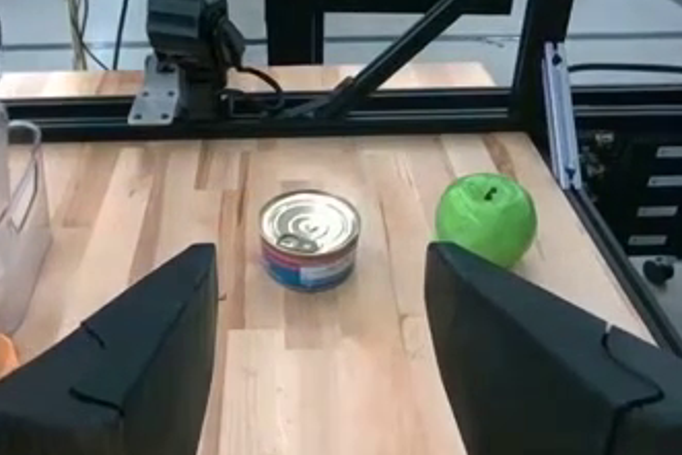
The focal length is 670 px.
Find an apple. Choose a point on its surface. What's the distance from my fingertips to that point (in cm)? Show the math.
Where the fingertips would meet: at (327, 266), depth ≈ 11.0 cm
Apple: at (487, 219), depth ≈ 52.2 cm
Ahead = object depth - fingertip depth = 52.2 - 11.0 = 41.2 cm
Right of the fingertips ≈ 16.4 cm
Down from the fingertips ≈ 3.5 cm
Total distance = √(ahead² + right² + down²) = √(41.2² + 16.4² + 3.5²) = 44.5 cm
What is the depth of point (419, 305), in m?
0.531
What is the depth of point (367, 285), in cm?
55.1
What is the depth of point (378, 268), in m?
0.568
